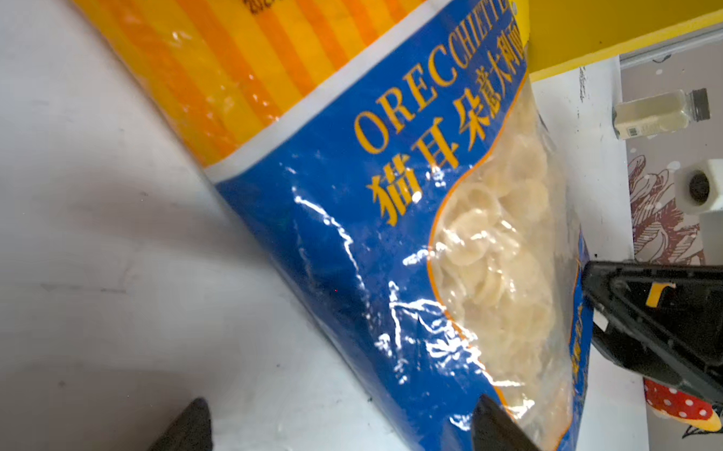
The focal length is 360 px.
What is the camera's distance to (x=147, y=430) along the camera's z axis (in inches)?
3.44

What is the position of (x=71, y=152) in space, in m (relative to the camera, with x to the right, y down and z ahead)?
(-0.065, -0.015, 0.076)

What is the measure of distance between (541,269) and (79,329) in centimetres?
16.4

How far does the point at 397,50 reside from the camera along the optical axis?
0.112 meters

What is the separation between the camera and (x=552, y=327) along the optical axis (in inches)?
6.73

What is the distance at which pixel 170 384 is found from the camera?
0.300ft

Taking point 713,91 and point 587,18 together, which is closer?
point 587,18

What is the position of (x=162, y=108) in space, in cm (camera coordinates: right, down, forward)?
(-4.8, -2.6, 8.2)

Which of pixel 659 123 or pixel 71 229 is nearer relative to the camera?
pixel 71 229

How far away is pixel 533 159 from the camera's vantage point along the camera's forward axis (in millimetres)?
170

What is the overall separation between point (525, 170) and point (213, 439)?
5.92 inches

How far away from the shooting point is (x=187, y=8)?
77mm

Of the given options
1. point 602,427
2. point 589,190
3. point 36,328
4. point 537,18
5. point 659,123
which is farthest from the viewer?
point 659,123

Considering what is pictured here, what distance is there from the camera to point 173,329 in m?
0.092

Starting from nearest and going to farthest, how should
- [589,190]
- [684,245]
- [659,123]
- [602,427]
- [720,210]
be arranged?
[720,210]
[602,427]
[589,190]
[659,123]
[684,245]

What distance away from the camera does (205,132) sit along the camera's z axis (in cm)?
8.4

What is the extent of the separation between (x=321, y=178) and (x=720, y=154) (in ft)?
2.704

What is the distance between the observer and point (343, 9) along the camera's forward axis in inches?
3.92

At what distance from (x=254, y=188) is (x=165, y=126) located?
2.8 centimetres

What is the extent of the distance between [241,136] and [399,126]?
4.9 cm

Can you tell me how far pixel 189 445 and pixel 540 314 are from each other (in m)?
0.141

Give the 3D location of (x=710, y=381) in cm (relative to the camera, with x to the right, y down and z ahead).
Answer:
(17.0, 7.1, 19.3)

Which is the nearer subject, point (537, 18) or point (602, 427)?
point (537, 18)
